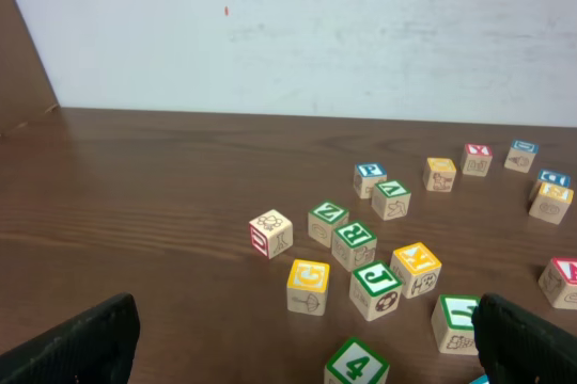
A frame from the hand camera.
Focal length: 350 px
**Question:** How far from the camera would you say the cube @ (309,273) is, in mm? Just the number.
**Answer:** 276

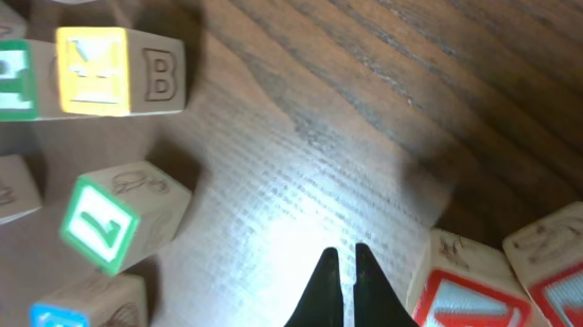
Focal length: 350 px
**Question:** How far from the camera would you say the cube @ (128,204) is, in mm? Just the number.
**Answer:** 126

